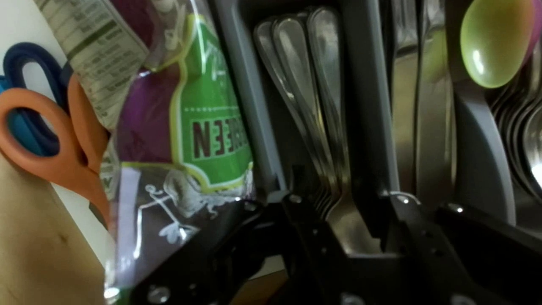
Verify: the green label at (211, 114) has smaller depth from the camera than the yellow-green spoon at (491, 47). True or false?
True.
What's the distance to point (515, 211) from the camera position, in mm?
178 millimetres.
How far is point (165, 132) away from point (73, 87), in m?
0.100 metres.
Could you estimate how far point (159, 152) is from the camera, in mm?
112 millimetres.
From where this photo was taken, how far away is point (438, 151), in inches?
7.7 inches.
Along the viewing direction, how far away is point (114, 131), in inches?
4.6 inches.
